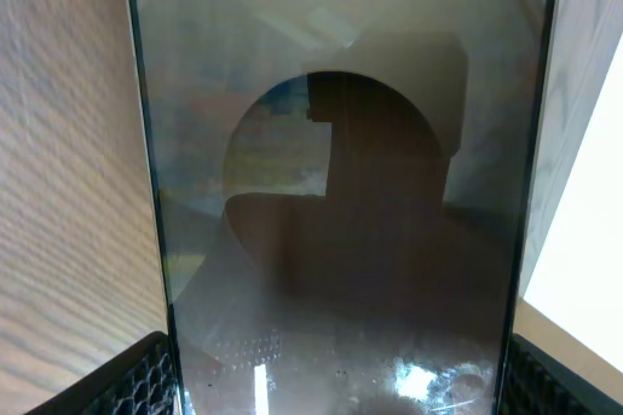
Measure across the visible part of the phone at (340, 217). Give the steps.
Physical size ≈ 7.5 cm
Endpoints: (157, 217), (525, 217)
Apparent size = 525 - 157 = 368 px
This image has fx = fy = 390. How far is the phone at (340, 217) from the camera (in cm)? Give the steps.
Distance = focal length × physical size / apparent size = 390 × 7.5 / 368 = 7.9 cm
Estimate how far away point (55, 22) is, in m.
0.11
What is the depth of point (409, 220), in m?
0.08
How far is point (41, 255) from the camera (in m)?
0.15
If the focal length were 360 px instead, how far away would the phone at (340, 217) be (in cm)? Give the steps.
Distance = focal length × physical size / apparent size = 360 × 7.5 / 368 = 7.3 cm
